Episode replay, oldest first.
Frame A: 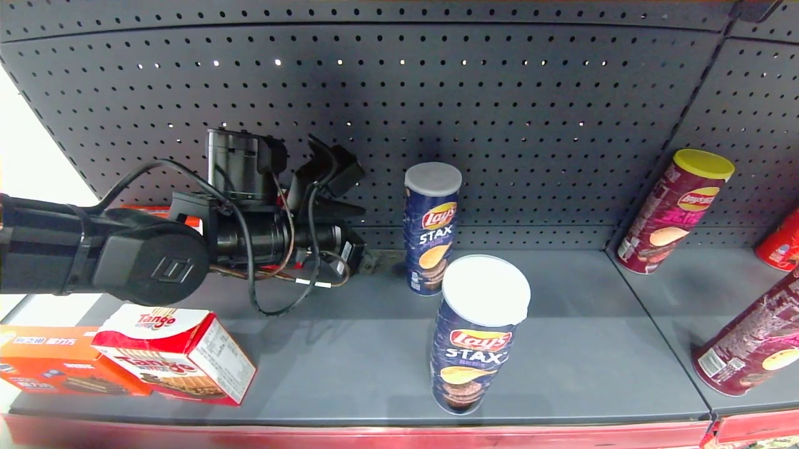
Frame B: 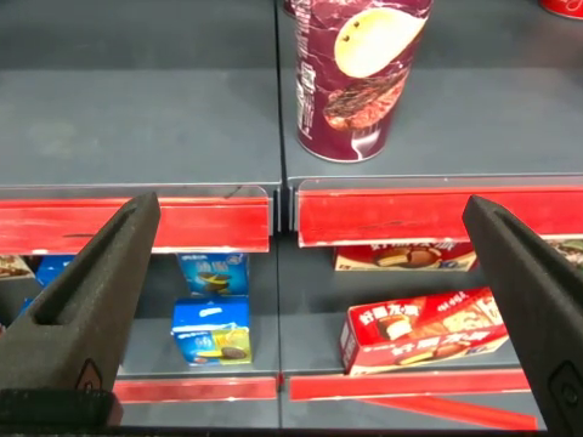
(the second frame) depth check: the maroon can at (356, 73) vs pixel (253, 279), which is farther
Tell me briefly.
Pixel (253, 279), by depth.
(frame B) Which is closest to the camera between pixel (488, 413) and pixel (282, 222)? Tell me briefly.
Pixel (282, 222), by the look of it.
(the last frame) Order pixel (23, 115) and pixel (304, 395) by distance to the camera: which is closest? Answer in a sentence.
Pixel (23, 115) is the nearer one.
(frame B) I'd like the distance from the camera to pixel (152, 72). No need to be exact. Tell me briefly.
Roughly 36cm from the viewpoint.
